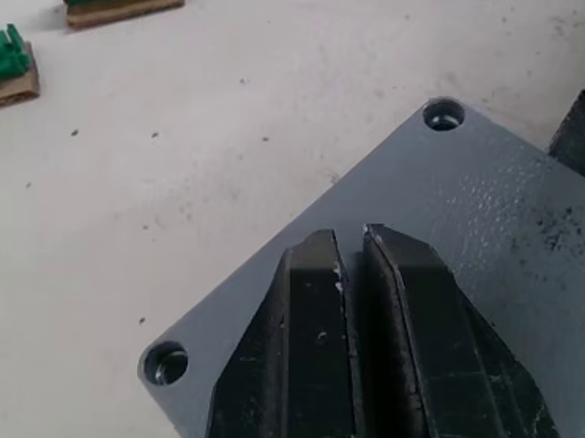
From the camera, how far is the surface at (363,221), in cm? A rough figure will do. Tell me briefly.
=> Close to 11 centimeters.
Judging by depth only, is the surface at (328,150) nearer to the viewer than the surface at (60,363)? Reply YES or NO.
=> NO
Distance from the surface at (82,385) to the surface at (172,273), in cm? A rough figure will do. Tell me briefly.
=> My estimate is 4 centimeters.
